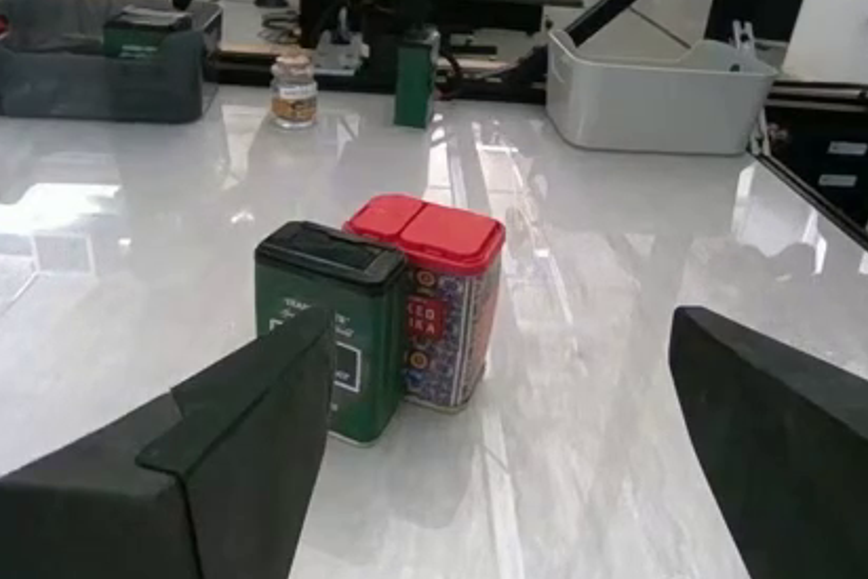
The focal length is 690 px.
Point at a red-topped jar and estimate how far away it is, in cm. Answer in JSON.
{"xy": [443, 304], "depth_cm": 28.6}
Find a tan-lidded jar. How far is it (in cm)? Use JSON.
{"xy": [293, 87], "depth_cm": 61.2}
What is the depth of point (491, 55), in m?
0.847
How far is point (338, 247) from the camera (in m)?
0.274
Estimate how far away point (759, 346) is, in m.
0.088
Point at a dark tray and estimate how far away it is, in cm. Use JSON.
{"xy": [102, 68], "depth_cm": 57.5}
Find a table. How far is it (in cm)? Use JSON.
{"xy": [15, 314], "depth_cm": 35.4}
